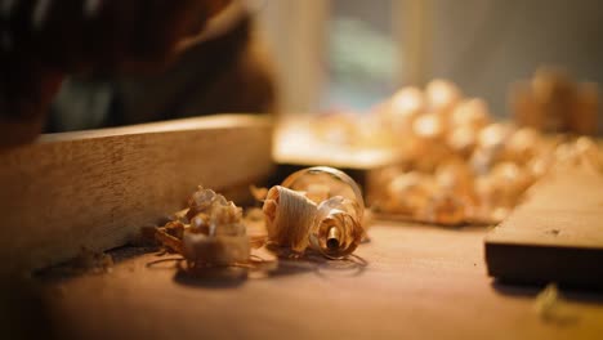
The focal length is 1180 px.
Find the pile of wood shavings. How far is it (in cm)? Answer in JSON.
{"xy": [211, 233], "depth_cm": 62.8}
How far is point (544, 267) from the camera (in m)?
0.607
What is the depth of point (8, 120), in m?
0.574
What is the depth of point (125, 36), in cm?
57.4
